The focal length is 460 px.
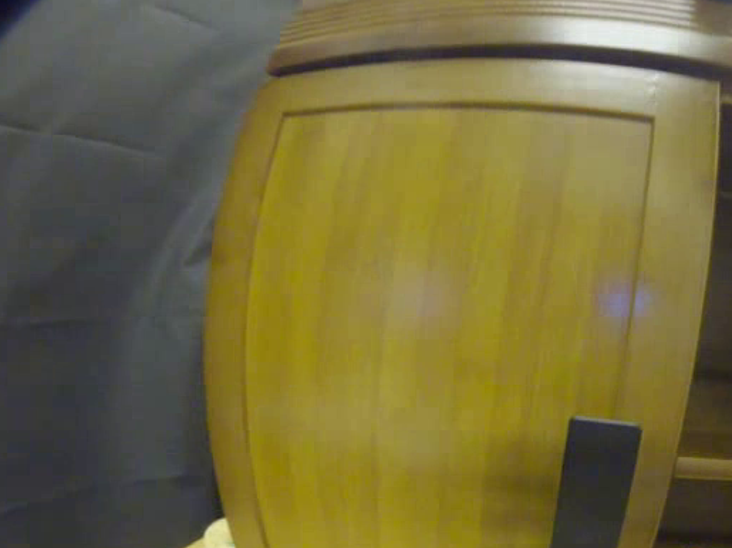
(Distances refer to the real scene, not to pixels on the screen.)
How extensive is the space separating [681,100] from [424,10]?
19.4 cm

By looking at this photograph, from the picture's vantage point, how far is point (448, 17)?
10.67 inches

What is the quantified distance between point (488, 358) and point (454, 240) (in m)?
0.077

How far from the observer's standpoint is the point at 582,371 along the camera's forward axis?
0.209 m

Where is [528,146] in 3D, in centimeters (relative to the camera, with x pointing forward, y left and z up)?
(23.4, -8.4, 8.3)

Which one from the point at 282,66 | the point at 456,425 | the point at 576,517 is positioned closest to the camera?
the point at 576,517

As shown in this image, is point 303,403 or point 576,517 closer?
point 576,517

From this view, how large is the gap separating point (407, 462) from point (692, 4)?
1.274 ft

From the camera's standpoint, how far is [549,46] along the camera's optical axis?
235 mm

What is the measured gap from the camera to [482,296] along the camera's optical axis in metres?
0.239

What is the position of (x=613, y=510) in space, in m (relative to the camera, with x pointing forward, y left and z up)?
(0.160, -0.106, -0.126)

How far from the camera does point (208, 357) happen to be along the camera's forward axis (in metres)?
0.340

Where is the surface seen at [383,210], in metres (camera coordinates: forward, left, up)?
(0.274, -0.009, 0.043)

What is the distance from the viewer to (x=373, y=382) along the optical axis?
0.270 m

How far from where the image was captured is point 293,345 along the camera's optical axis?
0.300 metres

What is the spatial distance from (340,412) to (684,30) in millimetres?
351

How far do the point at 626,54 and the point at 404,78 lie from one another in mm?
140

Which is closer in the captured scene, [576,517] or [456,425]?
[576,517]

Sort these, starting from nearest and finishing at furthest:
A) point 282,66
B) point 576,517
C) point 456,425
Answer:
point 576,517, point 456,425, point 282,66

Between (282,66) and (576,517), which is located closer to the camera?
(576,517)

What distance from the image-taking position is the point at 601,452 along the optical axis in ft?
0.545

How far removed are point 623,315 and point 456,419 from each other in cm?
11.5

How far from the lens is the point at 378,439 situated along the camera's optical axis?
0.268 metres
